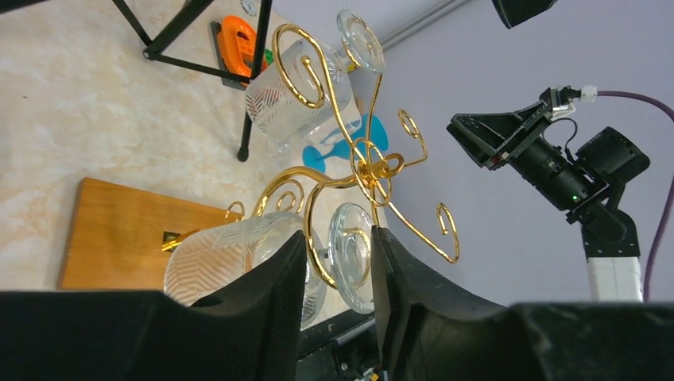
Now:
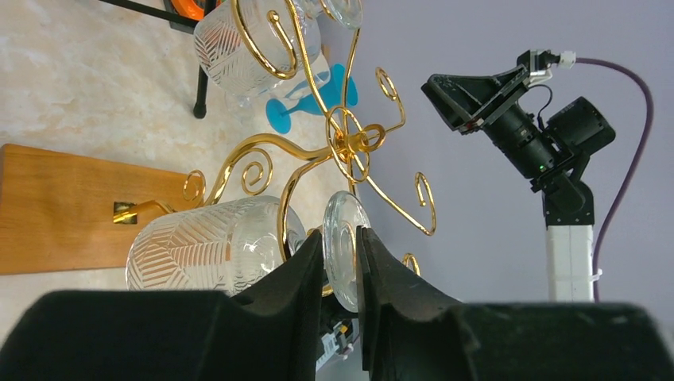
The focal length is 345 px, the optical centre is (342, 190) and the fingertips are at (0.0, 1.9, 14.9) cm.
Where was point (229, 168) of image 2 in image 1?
[266, 198]
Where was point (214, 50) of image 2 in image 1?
[261, 102]
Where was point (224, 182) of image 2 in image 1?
[261, 211]
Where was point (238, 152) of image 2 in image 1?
[274, 184]
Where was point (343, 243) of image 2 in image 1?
[348, 249]
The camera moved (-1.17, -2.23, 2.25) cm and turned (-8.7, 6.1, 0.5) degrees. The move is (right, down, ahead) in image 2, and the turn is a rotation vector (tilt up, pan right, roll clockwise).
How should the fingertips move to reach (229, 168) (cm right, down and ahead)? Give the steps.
Match in image 1: (266, 198)
Lens distortion: small
Without the rotation = (266, 198) rotated by (8.7, -6.1, -0.5) degrees = (225, 146)
Disparity in y = 146 - 168 = -22 px
Pixels from centre = 146 - 190 = -44 px
Depth = (focal length * move down - pixels from centre * move ahead) / disparity = (345 * (-2.23) - (-44) * 2.25) / (-22) = (-769.35 - (-99)) / (-22) = -670.35 / (-22) = 30.5 cm
Right of the camera = (x - centre x) * depth / focal length = (229 - 342) * 30.5 / 345 = -10.0 cm
Down from the camera = (y - centre y) * depth / focal length = (168 - 190) * 30.5 / 345 = -1.9 cm
From the fingertips = (right, down, depth) - fingertips = (-10.0, -1.9, 30.5) - (0.0, 1.9, 14.9) = (-10.0, -3.8, 15.6) cm
Between the fingers? no
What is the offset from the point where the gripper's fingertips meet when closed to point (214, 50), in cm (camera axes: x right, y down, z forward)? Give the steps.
Match in image 1: (261, 102)
Lens distortion: too large to triangulate
Estimated depth: about 25.7 cm
Right of the camera: about -9.7 cm
Down from the camera: about -10.6 cm
From the fingertips = (right, down, depth) - fingertips = (-9.7, -10.6, 25.7) - (0.0, 1.9, 14.9) = (-9.7, -12.5, 10.8) cm
Between the fingers? no
